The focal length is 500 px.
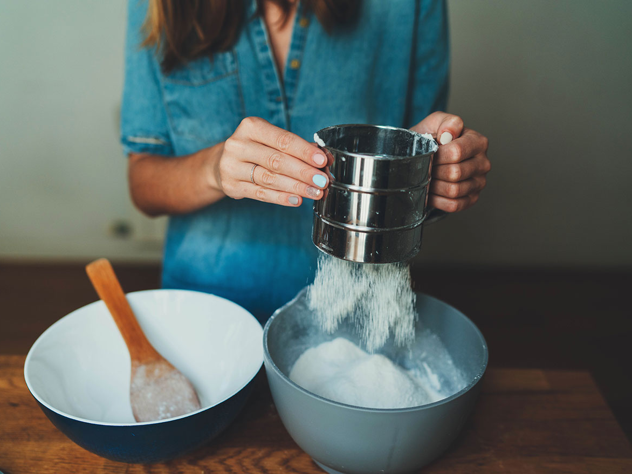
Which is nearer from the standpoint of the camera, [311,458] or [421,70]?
[311,458]

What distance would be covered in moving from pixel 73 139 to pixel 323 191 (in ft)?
7.05

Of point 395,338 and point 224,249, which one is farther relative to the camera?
point 224,249

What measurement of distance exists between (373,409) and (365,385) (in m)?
0.16

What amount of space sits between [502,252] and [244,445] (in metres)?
2.25

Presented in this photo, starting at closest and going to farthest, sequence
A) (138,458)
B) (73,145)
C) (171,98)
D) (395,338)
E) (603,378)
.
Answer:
1. (138,458)
2. (395,338)
3. (171,98)
4. (603,378)
5. (73,145)

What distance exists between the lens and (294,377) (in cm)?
76

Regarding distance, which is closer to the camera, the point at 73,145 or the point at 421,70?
the point at 421,70

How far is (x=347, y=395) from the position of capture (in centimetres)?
70

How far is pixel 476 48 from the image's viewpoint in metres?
2.24

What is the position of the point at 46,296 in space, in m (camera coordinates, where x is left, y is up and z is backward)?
(1.26, -0.28, -2.35)

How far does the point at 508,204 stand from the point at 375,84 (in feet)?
5.45

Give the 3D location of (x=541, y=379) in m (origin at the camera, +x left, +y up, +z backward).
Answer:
(-0.39, -0.25, -0.87)

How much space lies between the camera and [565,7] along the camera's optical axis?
7.21 feet

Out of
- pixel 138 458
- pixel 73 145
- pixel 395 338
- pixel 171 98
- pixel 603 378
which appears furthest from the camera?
pixel 73 145

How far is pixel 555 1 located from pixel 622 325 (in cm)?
147

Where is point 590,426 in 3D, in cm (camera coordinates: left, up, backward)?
(-42, -29, -77)

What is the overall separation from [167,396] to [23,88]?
205cm

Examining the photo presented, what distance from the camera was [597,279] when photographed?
2.64m

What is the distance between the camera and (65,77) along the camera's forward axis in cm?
225

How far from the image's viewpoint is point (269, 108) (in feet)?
3.51

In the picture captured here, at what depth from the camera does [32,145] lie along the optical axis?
2.36 meters

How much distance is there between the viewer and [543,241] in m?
2.65
